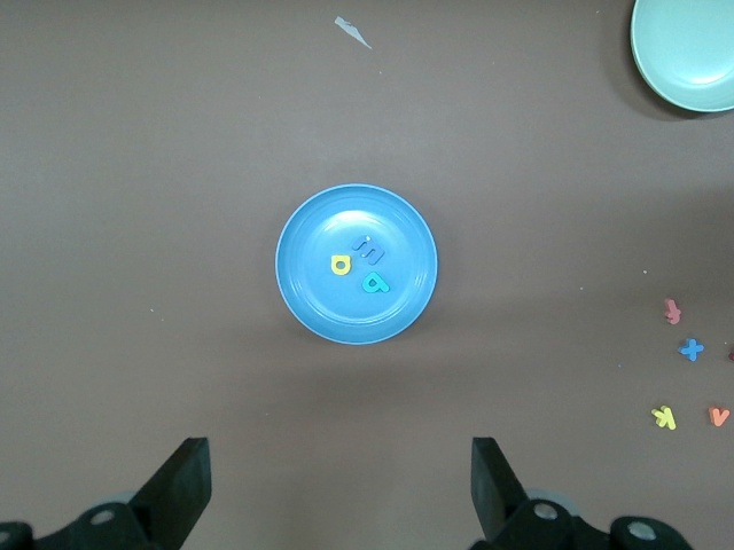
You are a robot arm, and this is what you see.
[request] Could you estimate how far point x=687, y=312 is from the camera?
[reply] 57 centimetres.
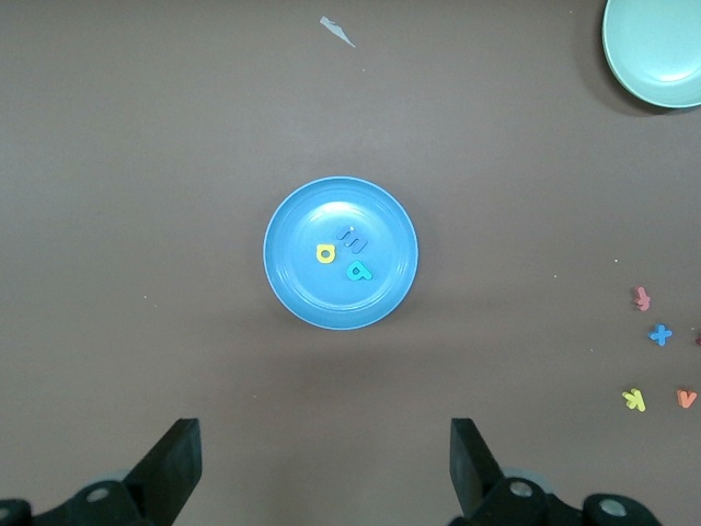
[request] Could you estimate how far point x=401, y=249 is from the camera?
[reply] 55 centimetres.
